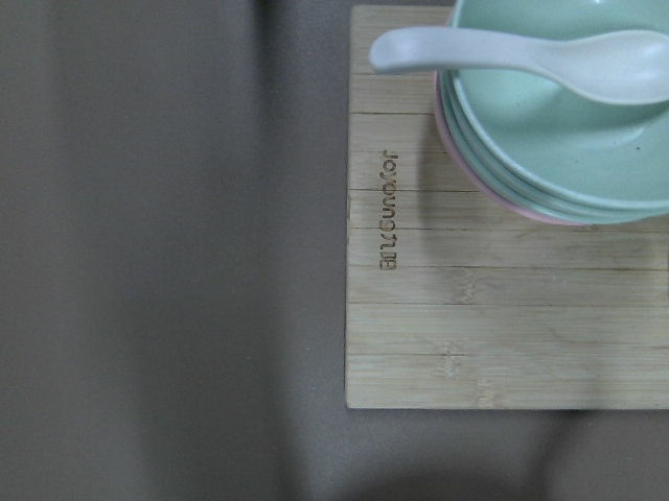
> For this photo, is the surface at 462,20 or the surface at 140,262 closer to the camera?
The surface at 462,20
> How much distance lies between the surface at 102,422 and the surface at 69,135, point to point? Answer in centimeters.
Around 17.8 centimeters
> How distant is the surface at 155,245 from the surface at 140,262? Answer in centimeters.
Around 1.4 centimeters
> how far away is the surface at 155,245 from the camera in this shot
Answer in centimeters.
Around 29.6 centimeters
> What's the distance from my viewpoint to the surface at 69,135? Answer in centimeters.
Around 29.4 centimeters
